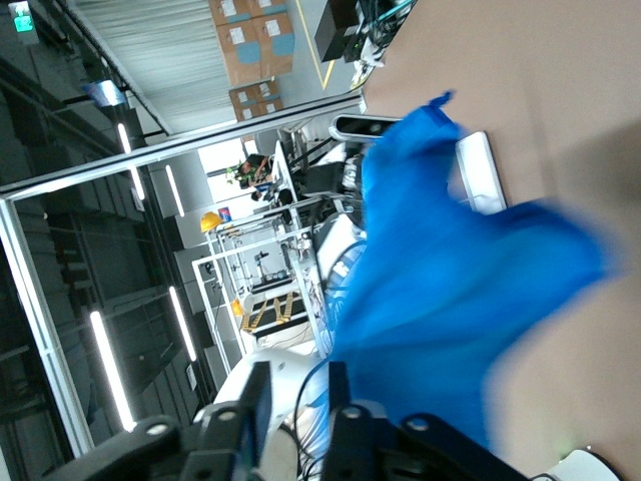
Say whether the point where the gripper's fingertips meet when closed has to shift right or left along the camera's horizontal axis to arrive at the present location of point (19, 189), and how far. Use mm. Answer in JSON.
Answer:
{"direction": "left", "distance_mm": 1025}

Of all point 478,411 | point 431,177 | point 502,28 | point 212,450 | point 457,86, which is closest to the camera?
point 212,450

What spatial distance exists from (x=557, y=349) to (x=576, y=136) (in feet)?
1.290

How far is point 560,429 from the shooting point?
0.771 m

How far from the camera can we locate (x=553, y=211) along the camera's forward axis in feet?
0.671

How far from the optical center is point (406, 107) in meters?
1.022

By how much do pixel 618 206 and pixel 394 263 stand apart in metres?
0.478

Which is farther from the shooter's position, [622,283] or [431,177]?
[622,283]

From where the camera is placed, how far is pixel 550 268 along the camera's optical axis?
180 mm

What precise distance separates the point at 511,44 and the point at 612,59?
179 mm

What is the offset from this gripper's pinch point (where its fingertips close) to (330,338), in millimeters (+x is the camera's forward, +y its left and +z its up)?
(26, -14, 13)

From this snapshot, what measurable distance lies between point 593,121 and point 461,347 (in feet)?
1.610

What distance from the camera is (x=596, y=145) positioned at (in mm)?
514

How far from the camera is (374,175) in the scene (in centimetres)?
22.6

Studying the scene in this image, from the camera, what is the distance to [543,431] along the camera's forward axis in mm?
833

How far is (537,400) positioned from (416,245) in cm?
81.9

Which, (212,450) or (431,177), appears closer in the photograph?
(212,450)

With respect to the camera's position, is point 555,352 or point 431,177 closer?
point 431,177

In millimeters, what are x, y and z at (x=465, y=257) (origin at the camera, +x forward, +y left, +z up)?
(187, -69, -7)

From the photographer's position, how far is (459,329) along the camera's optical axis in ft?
0.580

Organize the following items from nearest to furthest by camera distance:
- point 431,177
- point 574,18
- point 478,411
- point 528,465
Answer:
point 478,411
point 431,177
point 574,18
point 528,465

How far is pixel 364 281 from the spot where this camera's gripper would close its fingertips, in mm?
59

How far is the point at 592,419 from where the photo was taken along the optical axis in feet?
2.215

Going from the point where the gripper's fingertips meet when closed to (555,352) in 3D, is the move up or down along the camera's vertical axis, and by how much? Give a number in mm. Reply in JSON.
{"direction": "down", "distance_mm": 146}

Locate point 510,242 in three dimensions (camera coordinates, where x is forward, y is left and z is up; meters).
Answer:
(0.187, -0.091, 0.000)

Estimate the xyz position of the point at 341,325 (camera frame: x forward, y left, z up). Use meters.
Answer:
(0.185, -0.009, -0.040)

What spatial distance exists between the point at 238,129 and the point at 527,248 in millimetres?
1308
